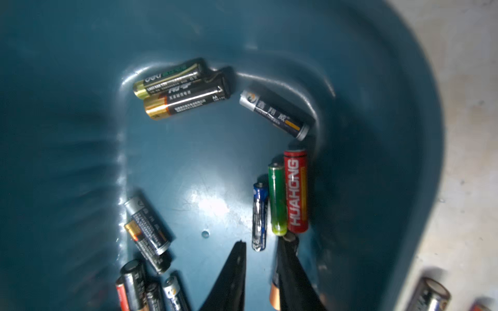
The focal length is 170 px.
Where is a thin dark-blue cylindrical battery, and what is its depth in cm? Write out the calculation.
Location: (260, 217)
Opposite edges: (259, 251), (261, 182)
Apparent span = √((261 − 259)² + (251 − 182)²) = 69 px
Real span ≈ 4.5 cm
Distance from the camera = focal length × real span / apparent span = 170 × 4.5 / 69 = 11.1 cm
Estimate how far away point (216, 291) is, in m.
0.062
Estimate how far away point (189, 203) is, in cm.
12.3
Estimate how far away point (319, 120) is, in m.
0.101
